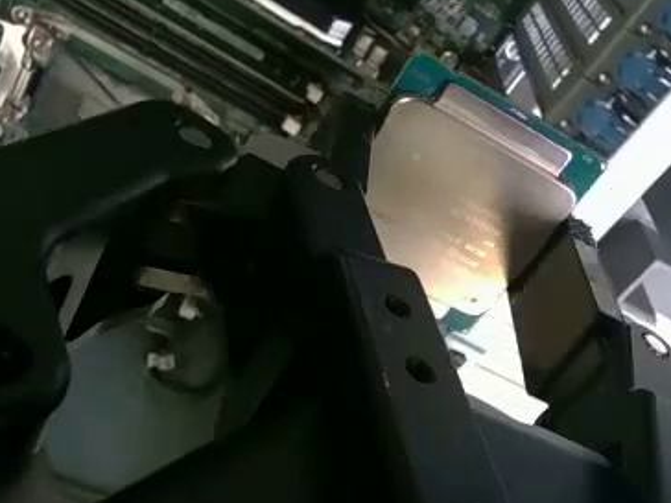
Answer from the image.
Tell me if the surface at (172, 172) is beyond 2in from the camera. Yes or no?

Yes.

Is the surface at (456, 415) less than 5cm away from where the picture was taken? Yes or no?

No.

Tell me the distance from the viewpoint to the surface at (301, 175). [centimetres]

11.5cm.

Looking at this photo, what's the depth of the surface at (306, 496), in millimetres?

71mm.

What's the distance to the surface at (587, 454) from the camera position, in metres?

0.088m.

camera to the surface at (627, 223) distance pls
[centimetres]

40.9cm.

